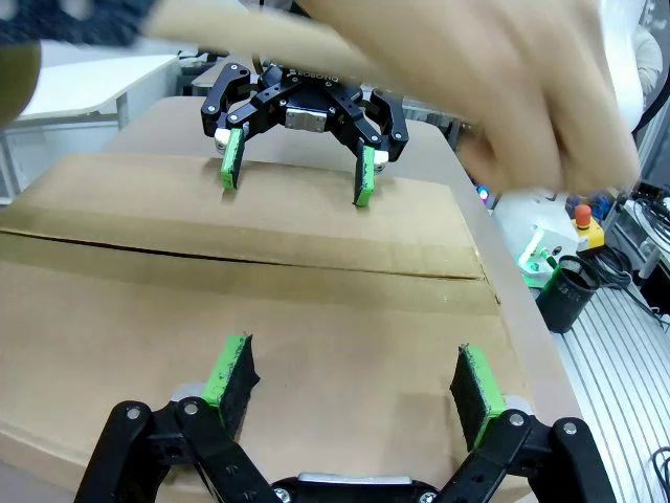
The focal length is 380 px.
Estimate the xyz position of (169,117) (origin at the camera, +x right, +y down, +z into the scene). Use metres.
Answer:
(-0.310, -0.259, 0.631)

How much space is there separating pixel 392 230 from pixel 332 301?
7.7 centimetres

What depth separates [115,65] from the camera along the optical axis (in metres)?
0.980

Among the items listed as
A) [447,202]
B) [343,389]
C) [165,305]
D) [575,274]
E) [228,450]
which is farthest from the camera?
[575,274]

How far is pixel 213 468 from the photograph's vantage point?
72mm

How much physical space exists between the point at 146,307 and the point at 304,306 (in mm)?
78

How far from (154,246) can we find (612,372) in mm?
645

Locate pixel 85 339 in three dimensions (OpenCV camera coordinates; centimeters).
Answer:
(-11.6, 3.8, 14.7)

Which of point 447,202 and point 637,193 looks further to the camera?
point 637,193

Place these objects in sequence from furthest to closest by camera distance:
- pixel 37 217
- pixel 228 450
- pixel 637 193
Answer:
pixel 637 193 → pixel 37 217 → pixel 228 450

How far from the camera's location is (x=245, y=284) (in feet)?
0.623

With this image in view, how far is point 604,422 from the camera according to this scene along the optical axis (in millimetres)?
401

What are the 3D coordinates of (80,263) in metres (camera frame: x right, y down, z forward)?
(-0.146, 0.004, 0.183)

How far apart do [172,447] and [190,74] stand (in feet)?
9.648

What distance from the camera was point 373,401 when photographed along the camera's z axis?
0.482ft

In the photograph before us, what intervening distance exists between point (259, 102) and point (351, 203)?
0.320 feet

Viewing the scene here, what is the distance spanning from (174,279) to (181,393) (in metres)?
0.097

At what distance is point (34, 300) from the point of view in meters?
0.155

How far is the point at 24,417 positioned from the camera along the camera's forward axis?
109 millimetres

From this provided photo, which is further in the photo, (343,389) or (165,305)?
(165,305)

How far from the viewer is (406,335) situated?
0.580 feet

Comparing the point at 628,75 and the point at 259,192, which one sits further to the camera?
the point at 628,75

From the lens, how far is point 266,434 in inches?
5.12
